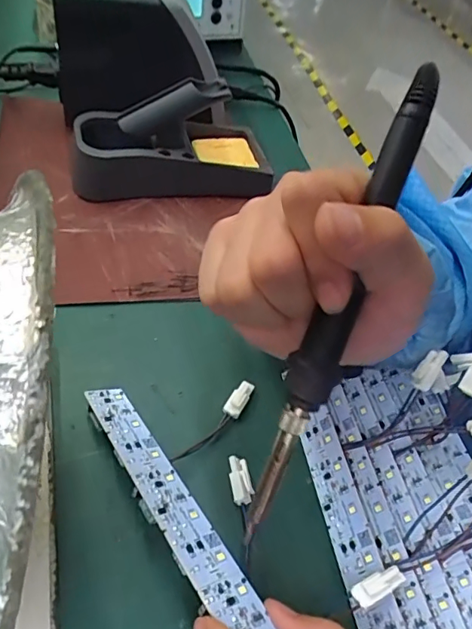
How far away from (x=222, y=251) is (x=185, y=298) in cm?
16.0

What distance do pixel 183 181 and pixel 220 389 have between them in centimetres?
19.6

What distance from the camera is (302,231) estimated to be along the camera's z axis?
0.566 ft

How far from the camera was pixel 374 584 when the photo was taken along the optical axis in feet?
0.739

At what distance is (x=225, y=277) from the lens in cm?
18.9

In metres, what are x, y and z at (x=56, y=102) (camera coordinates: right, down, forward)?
(-0.177, -0.209, 0.488)

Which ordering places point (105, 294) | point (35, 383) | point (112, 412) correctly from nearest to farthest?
point (35, 383), point (112, 412), point (105, 294)

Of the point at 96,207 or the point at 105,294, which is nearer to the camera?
the point at 105,294

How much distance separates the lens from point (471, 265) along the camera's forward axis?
1.086 feet

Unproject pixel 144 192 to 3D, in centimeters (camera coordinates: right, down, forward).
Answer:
(-7.7, -10.3, 41.6)

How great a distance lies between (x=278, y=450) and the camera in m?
0.201

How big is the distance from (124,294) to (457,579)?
0.862 feet

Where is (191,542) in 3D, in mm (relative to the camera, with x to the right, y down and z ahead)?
(-20, 102, 220)

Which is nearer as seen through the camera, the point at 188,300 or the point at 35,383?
the point at 35,383

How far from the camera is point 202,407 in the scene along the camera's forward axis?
0.303 meters

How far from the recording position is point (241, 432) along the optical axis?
296mm

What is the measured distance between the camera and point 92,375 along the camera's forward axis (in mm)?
305

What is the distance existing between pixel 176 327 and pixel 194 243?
0.088 m

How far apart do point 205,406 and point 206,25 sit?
0.489 m

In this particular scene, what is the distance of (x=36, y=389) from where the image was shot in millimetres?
100

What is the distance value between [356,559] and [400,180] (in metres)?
0.184

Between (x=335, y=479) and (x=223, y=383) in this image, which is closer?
(x=335, y=479)

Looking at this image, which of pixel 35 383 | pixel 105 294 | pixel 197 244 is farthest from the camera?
pixel 197 244
